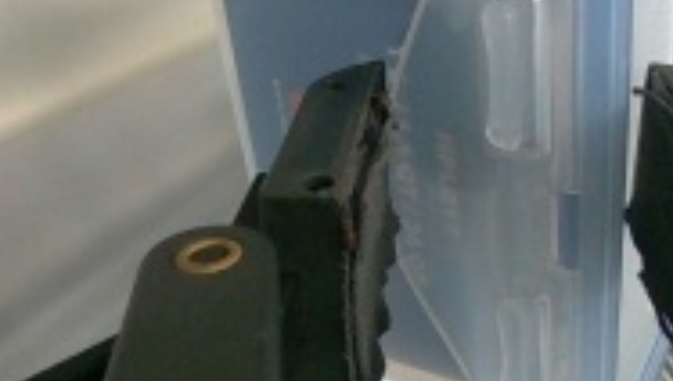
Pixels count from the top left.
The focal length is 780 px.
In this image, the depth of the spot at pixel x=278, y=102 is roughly 18cm.
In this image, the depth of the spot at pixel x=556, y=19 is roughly 11cm.
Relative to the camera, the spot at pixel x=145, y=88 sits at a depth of 35cm.
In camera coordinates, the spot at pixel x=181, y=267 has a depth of 7cm.
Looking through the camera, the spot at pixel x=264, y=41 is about 18cm away.
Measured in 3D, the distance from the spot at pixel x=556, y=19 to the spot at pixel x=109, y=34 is 26cm.
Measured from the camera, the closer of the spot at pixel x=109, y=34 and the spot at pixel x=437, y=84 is the spot at pixel x=437, y=84.
